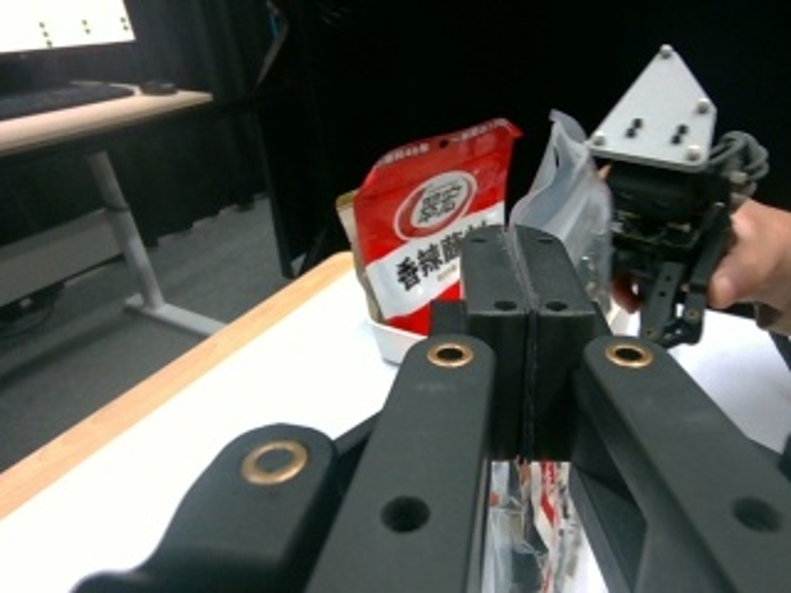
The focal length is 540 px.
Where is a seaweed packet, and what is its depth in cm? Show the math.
Pixel: (431, 196)
Opposite edges: (376, 297), (479, 125)
Apparent size = √((479 - 376)² + (297 - 125)²) = 200 px
Real size ≈ 16.9 cm
Depth = focal length · real size / apparent size = 540 · 16.9 / 200 = 45.6 cm
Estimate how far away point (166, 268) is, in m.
2.164
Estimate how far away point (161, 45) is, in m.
2.164
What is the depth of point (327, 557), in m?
0.047
